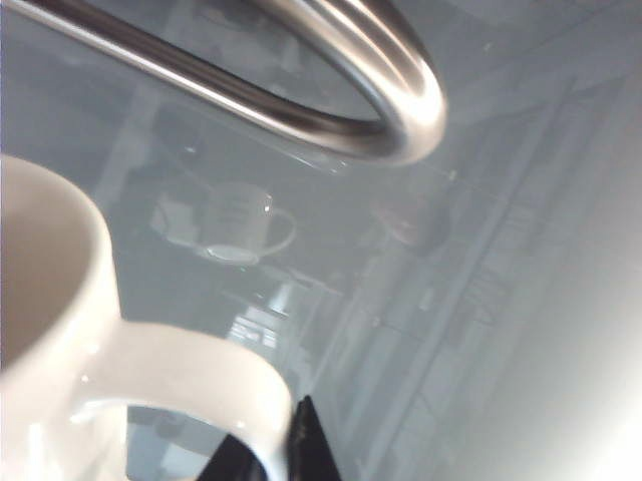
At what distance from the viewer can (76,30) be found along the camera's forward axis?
0.887 ft

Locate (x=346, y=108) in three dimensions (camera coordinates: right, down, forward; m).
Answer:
(0.015, -0.099, 0.348)

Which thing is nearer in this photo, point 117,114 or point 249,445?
point 249,445

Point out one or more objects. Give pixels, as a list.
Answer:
- faucet (412, 112)
- mug (60, 331)

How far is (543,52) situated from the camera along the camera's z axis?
0.354 meters

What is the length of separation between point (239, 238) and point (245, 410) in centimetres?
29.8

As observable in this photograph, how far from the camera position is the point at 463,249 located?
0.385m

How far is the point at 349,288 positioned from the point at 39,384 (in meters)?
0.328

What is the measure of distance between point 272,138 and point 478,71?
168 mm

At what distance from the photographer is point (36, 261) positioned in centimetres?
9.4

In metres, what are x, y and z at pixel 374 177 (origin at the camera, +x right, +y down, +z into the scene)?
(0.039, -0.050, 0.370)

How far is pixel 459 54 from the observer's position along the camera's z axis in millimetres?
349

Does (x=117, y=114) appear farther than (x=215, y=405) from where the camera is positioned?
Yes

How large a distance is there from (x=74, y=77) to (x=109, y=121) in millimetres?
40

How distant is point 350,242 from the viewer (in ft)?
1.242

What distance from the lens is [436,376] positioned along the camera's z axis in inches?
15.96

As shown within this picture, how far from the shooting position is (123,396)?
0.240 feet

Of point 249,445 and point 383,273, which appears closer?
point 249,445
